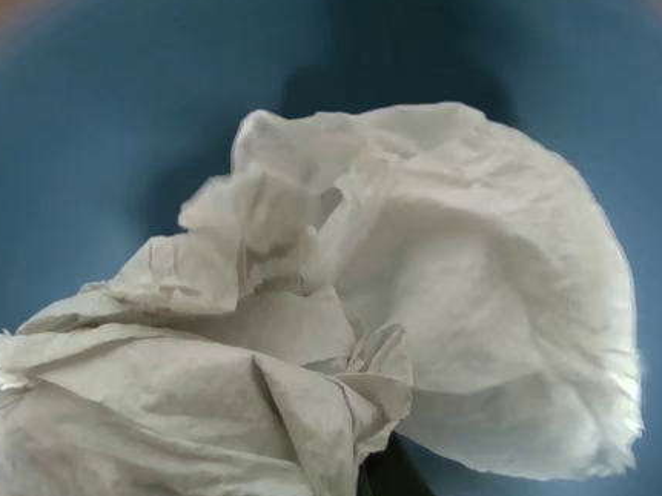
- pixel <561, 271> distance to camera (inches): 4.4
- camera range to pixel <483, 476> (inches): 5.7
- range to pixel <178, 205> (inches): 5.5
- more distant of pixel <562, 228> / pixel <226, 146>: pixel <226, 146>
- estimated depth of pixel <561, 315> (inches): 4.3
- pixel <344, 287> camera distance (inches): 4.4
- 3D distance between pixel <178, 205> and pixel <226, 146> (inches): 0.8
